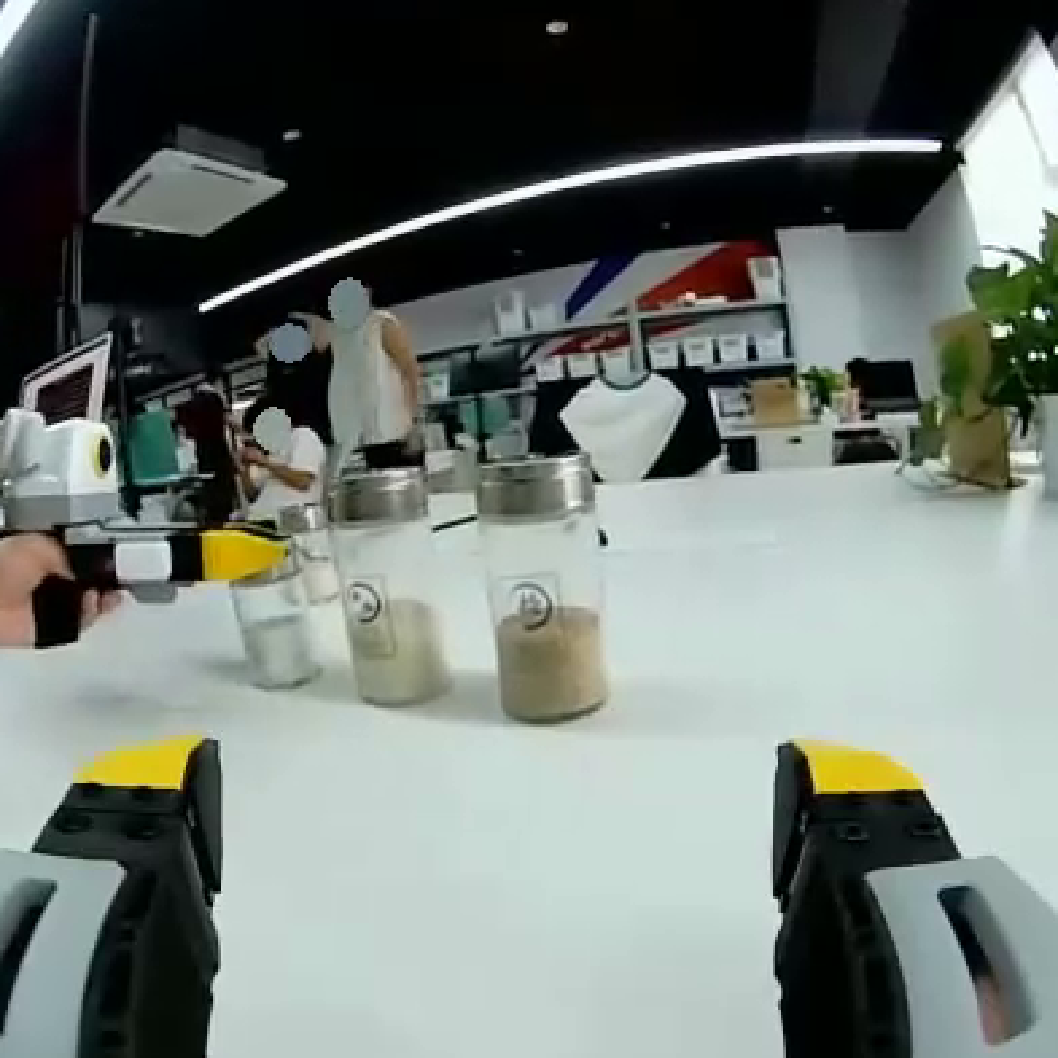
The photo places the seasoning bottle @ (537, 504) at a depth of 9.4 inches.
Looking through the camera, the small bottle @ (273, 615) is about 12.4 inches away.
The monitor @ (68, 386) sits 28.5 inches from the camera.
